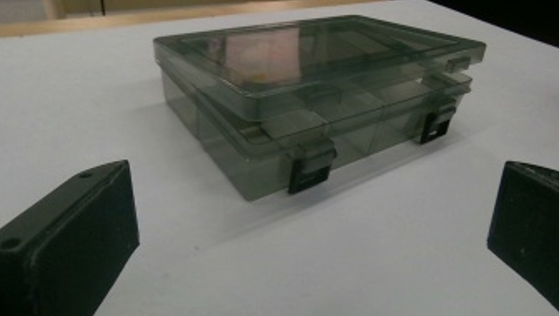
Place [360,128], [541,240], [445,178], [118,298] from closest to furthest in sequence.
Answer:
1. [541,240]
2. [118,298]
3. [360,128]
4. [445,178]

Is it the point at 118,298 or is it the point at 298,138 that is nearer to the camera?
the point at 118,298

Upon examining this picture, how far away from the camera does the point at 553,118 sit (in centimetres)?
33.3

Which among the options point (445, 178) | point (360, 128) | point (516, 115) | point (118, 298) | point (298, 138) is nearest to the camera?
point (118, 298)

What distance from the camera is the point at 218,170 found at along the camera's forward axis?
222 millimetres

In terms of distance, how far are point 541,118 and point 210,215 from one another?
1.031ft

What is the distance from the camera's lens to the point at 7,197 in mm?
186

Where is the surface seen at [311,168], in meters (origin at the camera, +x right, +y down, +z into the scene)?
(0.018, 0.006, 0.198)

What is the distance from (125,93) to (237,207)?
14.7 cm

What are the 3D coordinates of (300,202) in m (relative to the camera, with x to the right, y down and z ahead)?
(0.012, 0.026, 0.210)

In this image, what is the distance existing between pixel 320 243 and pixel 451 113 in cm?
14.9

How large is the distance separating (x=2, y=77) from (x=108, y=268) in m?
0.283

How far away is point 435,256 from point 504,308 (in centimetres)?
3.7

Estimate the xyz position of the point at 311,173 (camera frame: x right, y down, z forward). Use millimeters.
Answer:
(18, 9, 204)

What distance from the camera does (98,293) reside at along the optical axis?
7.4 cm

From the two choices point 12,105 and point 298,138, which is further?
point 12,105

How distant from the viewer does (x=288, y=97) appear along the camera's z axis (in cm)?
18.2

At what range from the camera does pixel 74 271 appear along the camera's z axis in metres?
0.066

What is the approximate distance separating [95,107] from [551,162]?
1.123 ft

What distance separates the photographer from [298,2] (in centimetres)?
61.2

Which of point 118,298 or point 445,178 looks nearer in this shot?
point 118,298

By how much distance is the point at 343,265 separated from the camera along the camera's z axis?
178 mm

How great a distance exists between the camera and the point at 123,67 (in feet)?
1.033
